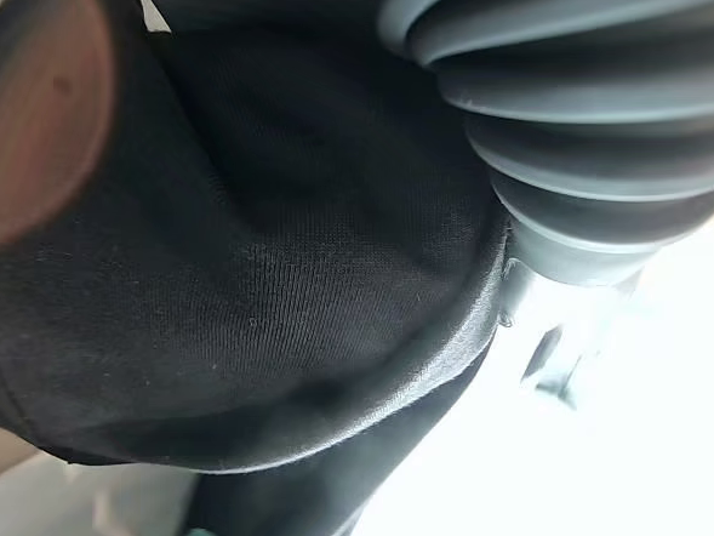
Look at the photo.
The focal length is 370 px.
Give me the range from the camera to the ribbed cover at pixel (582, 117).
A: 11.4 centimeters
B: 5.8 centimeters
B
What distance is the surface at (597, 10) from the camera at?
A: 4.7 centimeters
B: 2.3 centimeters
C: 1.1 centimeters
A
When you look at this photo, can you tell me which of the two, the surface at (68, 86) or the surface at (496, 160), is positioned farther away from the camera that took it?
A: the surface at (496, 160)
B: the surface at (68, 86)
B
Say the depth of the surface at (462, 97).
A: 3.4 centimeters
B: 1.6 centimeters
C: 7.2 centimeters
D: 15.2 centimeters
C
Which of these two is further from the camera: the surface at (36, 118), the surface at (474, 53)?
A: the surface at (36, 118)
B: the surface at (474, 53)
A
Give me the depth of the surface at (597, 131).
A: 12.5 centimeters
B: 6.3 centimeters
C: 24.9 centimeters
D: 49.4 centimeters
B
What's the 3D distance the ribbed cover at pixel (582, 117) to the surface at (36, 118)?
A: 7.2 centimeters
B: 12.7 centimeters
B
